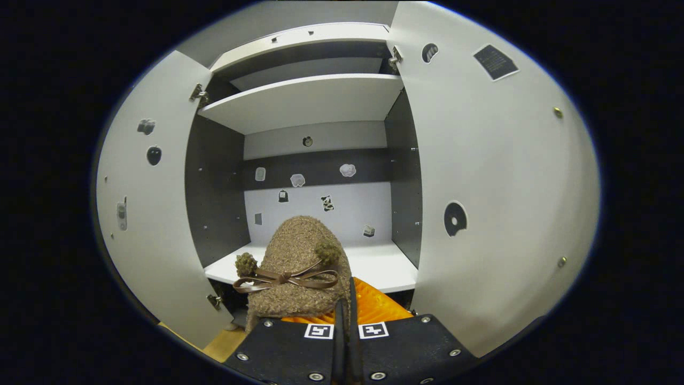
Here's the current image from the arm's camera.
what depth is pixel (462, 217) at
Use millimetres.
170
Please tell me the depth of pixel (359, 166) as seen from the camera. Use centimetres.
51.9
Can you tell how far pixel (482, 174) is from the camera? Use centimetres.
13.4
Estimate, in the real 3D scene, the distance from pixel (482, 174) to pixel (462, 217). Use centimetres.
6.6
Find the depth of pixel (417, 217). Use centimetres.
34.6
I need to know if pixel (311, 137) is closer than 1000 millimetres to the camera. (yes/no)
Yes
